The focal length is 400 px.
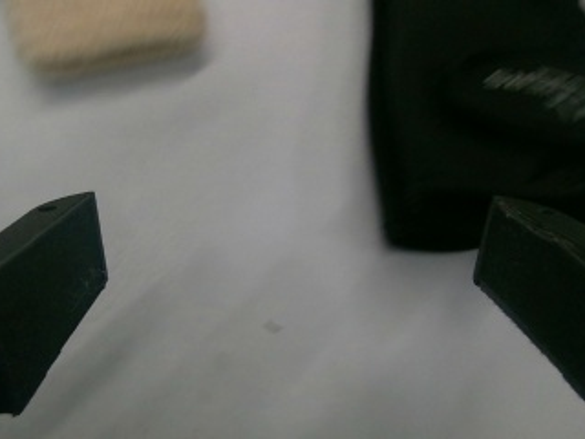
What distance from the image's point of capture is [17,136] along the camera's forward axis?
0.456 ft

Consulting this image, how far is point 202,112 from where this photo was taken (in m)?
0.16

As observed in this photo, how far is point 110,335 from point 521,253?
0.360 ft

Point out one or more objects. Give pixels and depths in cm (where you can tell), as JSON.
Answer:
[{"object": "beige cuff", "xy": [103, 30], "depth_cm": 13.8}, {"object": "black glove", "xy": [501, 119]}]

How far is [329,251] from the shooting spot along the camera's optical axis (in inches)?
5.48

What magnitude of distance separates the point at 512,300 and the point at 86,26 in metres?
0.15

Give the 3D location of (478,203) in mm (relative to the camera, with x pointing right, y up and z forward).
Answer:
(54, 5, 119)

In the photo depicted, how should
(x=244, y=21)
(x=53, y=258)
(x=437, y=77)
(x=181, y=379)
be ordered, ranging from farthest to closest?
1. (x=244, y=21)
2. (x=437, y=77)
3. (x=181, y=379)
4. (x=53, y=258)

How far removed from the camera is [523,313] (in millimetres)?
75

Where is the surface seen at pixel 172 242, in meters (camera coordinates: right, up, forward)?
(-0.041, -0.008, 0.132)

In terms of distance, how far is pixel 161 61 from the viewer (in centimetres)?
16.3

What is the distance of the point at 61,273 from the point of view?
7.0 centimetres

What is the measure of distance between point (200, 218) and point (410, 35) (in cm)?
10.5

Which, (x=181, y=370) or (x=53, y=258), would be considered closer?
(x=53, y=258)

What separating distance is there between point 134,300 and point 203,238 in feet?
0.10

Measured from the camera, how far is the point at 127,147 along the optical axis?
0.14 m

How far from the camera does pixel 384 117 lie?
0.15m
